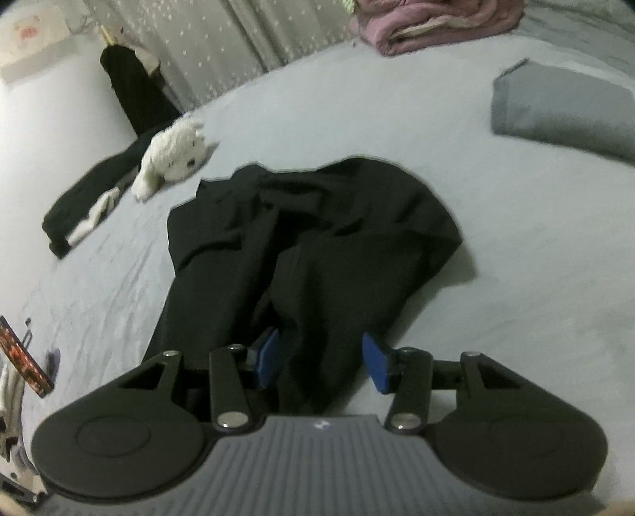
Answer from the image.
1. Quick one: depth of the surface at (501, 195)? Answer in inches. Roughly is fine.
8 inches or so.
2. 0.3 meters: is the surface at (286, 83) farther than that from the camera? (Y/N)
Y
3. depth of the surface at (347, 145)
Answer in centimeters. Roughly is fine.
Estimated at 37 centimeters.
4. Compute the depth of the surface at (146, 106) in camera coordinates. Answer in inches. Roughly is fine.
76 inches, roughly.
